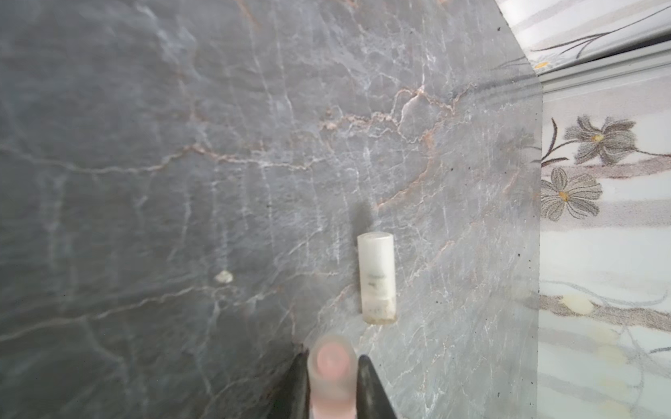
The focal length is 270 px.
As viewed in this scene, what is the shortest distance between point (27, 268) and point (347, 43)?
11.7cm

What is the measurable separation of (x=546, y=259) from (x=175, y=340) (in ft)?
2.302

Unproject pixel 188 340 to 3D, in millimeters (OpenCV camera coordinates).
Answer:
(-39, 32, 69)

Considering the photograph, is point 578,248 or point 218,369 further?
point 578,248

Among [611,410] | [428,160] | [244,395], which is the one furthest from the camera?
[611,410]

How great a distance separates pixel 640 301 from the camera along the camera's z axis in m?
0.485

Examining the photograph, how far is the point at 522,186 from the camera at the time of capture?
377 mm

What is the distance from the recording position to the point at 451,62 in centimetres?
19.2

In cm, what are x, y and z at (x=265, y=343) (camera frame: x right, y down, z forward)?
(-2.3, 4.1, 8.6)

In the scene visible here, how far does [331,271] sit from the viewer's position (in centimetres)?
10.8

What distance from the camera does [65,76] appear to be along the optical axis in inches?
2.06

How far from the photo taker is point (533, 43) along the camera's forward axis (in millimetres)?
435

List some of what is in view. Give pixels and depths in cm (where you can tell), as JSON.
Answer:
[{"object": "pink cap", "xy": [331, 387]}, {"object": "white cap", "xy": [376, 277], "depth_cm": 11.3}]

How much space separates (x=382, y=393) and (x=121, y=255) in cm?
7.1

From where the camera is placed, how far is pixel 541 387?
0.591 m

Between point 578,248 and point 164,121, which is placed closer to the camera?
point 164,121

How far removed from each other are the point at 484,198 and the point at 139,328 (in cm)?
26.7

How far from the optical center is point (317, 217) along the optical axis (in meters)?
0.102
